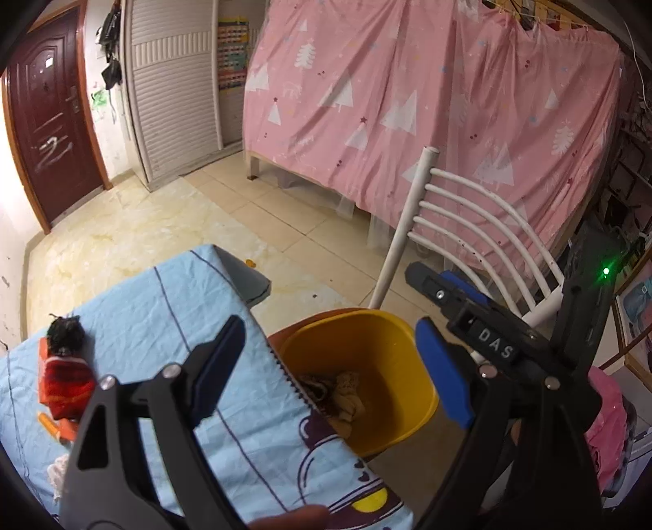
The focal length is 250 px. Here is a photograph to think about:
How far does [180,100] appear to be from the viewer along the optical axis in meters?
1.413

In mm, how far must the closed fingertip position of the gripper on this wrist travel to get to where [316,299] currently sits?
1063

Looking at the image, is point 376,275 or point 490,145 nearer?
point 490,145

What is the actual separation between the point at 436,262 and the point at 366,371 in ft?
3.351

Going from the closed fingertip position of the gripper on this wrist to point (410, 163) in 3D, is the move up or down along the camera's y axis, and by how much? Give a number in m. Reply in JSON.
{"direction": "up", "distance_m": 0.473}

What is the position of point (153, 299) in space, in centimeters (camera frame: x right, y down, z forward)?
(-21.0, 4.9, 24.2)

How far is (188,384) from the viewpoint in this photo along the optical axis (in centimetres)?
6.6

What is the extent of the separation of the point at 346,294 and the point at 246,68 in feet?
7.019

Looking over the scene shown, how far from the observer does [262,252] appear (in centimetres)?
134.1

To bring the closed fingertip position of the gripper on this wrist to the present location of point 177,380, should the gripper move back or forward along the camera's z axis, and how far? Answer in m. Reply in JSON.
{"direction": "back", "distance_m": 0.066}

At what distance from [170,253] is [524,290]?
5.138 ft

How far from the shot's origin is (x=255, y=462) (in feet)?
0.484

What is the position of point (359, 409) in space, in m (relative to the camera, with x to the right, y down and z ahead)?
(0.061, 0.313, 0.447)

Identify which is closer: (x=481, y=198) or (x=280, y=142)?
(x=481, y=198)

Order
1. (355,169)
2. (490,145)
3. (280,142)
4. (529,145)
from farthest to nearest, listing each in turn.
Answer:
(280,142)
(355,169)
(490,145)
(529,145)

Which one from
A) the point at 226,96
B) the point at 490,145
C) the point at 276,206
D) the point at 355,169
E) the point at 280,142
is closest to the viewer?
the point at 490,145

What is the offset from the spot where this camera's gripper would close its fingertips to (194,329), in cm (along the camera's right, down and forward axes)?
(-14.2, 4.0, 9.8)

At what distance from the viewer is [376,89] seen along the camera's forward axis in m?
1.012

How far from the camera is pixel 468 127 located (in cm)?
91.5

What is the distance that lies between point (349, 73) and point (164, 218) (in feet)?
4.828

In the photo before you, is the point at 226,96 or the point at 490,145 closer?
the point at 490,145

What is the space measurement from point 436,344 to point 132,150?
2355 mm

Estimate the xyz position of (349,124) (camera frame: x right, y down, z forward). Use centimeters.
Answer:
(9.9, -68.7, 116.8)

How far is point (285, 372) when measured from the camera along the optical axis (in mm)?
219

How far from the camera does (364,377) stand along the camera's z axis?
48.2 centimetres

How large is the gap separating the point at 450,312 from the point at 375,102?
121.0cm

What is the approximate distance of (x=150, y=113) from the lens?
1275mm
